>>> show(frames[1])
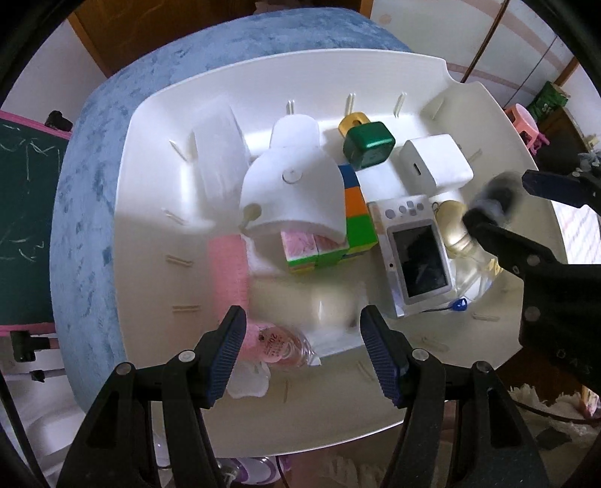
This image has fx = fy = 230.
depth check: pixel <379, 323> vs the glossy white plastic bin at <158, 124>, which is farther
The glossy white plastic bin at <158, 124>.

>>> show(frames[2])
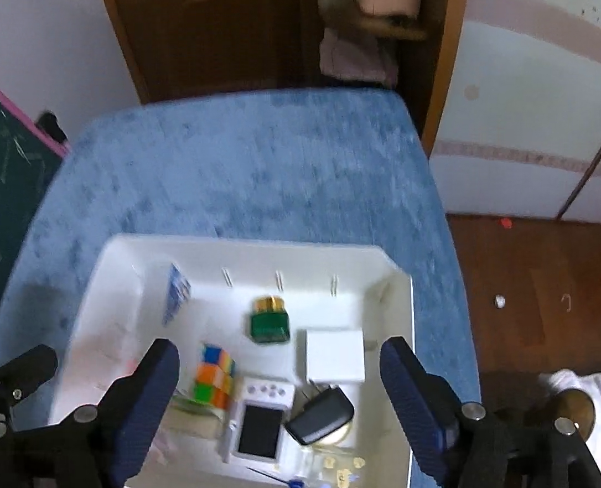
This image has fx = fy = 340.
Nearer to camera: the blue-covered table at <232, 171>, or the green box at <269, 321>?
The green box.

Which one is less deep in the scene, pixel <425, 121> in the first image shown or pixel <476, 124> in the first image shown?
Pixel <476, 124> in the first image shown.

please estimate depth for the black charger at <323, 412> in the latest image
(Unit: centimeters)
26.0 centimetres.

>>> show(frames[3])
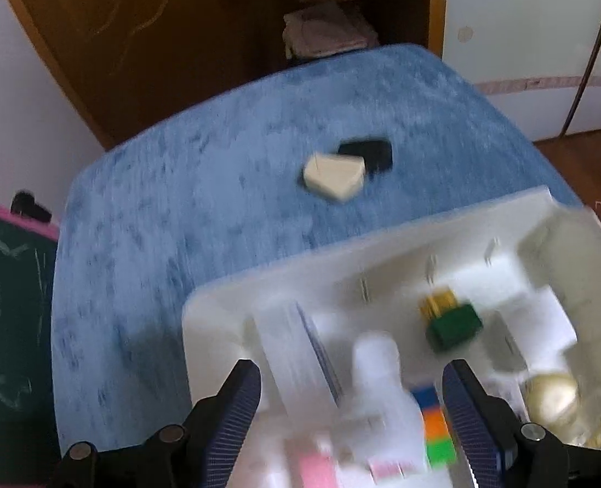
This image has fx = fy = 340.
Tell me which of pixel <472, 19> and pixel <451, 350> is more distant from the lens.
Pixel <472, 19>.

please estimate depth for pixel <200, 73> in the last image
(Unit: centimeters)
122.3 centimetres.

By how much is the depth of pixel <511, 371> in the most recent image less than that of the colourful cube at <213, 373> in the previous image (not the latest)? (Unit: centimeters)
6.0 centimetres.

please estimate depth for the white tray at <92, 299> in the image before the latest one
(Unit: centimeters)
29.2 centimetres.

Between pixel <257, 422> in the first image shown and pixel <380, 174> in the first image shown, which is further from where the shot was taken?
Pixel <380, 174> in the first image shown.

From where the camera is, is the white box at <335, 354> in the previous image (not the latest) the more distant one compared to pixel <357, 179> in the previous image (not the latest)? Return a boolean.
False

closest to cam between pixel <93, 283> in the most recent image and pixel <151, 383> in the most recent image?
Pixel <151, 383> in the most recent image.

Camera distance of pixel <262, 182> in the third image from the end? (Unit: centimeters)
11.2 centimetres.

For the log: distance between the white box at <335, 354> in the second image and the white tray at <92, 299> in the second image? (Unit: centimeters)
24.4 centimetres.

